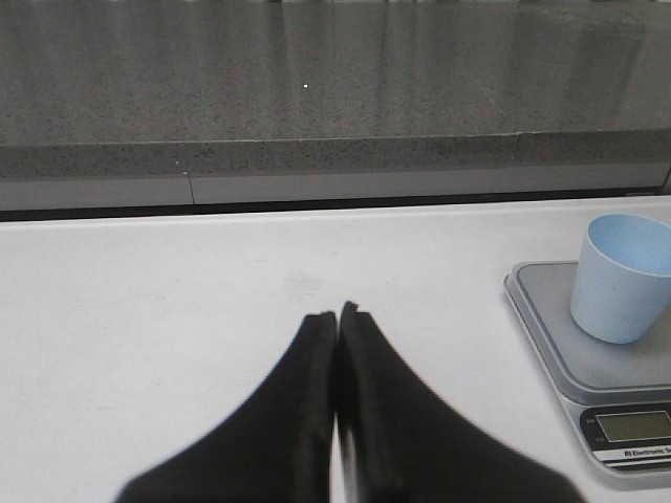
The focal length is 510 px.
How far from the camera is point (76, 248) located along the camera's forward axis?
0.549m

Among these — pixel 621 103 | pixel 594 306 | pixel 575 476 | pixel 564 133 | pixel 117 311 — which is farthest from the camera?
pixel 621 103

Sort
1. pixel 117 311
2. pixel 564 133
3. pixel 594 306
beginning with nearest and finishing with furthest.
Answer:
pixel 594 306 → pixel 117 311 → pixel 564 133

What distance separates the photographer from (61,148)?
1.766 ft

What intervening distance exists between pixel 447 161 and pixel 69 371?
0.427 metres

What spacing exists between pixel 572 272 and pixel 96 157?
0.491 metres

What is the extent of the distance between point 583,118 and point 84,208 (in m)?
0.593

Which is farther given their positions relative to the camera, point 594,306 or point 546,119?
point 546,119

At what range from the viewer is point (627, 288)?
369 millimetres

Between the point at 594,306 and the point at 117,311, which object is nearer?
the point at 594,306

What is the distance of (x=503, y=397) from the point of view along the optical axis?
410 mm

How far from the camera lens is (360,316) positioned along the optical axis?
0.116 m

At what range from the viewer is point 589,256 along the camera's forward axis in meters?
0.387

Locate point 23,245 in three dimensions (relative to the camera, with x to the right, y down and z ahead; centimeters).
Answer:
(-33.3, 1.9, 55.1)

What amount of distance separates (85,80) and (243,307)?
41.3cm

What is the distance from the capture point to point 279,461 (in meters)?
0.063

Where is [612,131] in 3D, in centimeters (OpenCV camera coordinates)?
(31.3, -11.0, 58.7)

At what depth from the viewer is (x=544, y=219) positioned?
612 millimetres

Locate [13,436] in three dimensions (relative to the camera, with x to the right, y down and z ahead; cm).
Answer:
(-23.4, 15.1, 37.4)

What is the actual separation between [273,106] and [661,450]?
505 millimetres

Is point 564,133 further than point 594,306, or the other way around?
point 564,133

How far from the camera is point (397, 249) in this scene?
56.0 centimetres

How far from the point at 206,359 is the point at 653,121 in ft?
1.861
